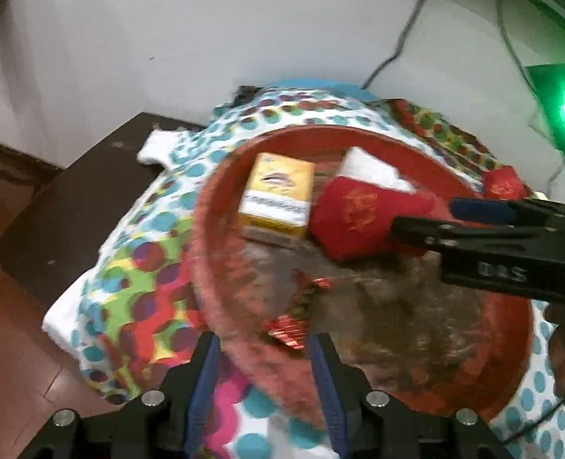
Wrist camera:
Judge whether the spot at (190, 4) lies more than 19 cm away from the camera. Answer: yes
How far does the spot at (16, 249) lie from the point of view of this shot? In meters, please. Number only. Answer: 0.36
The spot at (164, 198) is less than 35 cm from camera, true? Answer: yes
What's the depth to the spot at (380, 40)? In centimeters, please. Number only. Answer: 40
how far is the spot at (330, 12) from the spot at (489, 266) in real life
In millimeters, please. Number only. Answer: 461
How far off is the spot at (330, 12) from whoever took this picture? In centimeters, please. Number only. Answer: 39
